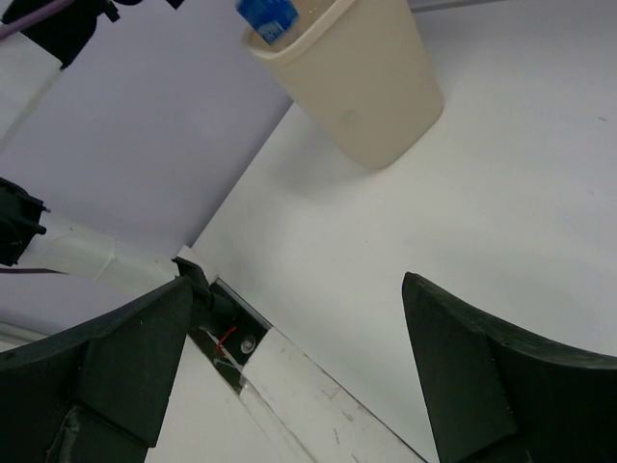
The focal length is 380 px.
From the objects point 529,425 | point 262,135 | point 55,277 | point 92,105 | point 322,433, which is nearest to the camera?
point 529,425

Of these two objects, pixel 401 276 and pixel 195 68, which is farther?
pixel 195 68

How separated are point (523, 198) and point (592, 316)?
162mm

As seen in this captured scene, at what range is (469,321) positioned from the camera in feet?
0.309

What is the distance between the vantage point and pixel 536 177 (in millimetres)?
475

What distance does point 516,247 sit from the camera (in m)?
0.448

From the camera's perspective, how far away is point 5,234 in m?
0.409

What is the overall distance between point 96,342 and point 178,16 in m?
0.819

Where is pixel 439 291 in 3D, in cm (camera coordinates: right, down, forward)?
(4.1, 1.8, 12.1)

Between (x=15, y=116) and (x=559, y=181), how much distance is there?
0.596 m

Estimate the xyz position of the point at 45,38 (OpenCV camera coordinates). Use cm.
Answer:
(-23.7, -17.5, 33.7)

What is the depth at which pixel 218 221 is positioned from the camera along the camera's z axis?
2.830 feet

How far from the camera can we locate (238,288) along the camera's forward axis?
2.319ft

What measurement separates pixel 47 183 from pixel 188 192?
10.56 inches

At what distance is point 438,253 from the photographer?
50.4cm

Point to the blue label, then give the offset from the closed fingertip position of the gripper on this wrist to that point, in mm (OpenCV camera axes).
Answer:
[269, 15], offset (-49, -308, 351)

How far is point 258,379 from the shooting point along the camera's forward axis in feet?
1.898

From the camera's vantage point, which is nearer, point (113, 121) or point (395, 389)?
point (395, 389)
